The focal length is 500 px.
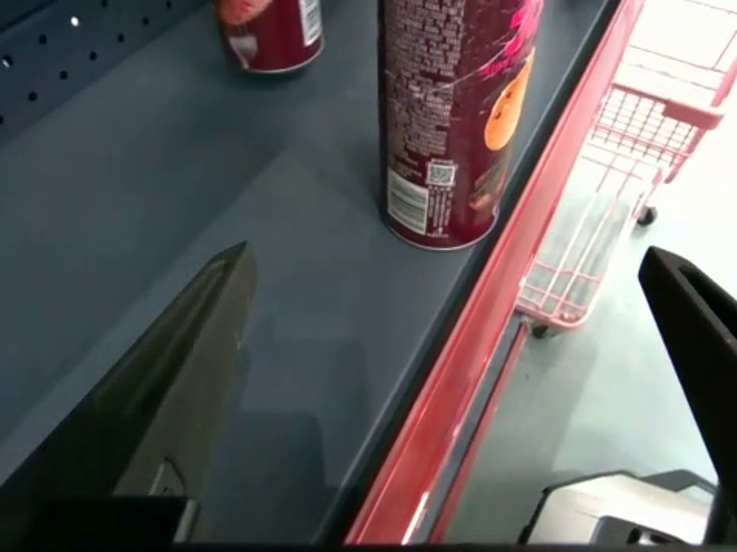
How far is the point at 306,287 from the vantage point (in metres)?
0.25

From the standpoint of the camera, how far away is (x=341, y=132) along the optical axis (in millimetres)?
317

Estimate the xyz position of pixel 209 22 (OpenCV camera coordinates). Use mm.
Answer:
(-121, -194, 400)

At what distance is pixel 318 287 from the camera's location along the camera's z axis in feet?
0.83

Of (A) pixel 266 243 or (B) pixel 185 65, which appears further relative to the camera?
(B) pixel 185 65

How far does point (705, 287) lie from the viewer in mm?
104

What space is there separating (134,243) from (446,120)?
17.7 cm

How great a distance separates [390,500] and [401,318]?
8.0 centimetres

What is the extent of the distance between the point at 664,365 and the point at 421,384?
3.868 feet

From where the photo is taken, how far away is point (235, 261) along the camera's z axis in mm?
114

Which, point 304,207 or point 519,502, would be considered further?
point 519,502

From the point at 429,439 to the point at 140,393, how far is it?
15.9 cm

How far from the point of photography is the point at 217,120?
1.082 ft

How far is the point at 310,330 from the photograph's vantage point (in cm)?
23.9

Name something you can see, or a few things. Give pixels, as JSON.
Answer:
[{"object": "red wire cart", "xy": [622, 183]}]

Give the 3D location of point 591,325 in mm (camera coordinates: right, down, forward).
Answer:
(565, 128, 1225)

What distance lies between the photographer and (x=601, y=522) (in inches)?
31.67
